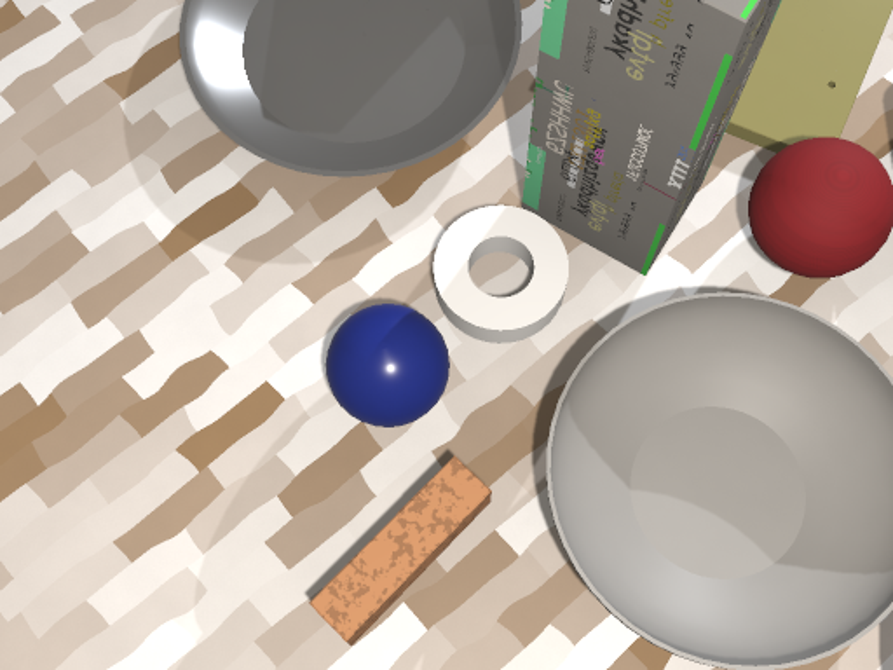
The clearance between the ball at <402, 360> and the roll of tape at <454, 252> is 1.5 centimetres.
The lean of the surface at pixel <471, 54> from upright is 61 deg.
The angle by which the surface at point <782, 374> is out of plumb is 56 deg.
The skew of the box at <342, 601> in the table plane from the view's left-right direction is 46 deg.
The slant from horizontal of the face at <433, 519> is 0 deg.
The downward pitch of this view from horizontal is 71 deg.
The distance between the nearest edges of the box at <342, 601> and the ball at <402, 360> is 2.4 centimetres.
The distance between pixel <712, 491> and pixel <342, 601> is 17.7 centimetres.
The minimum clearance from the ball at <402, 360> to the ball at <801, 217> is 15.7 centimetres.
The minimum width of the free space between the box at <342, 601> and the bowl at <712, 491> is 2.6 centimetres.
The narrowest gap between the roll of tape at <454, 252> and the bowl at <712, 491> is 3.6 centimetres.
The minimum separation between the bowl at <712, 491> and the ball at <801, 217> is 2.5 centimetres.
